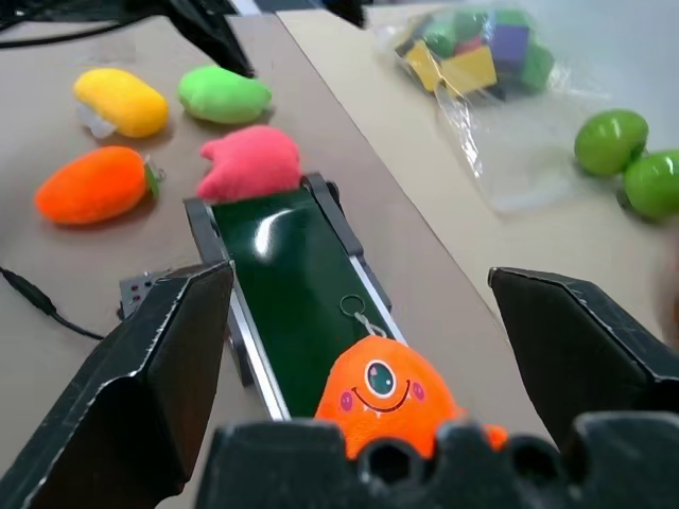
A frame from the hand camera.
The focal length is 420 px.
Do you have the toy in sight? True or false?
true
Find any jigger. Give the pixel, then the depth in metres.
I can't see the jigger here.
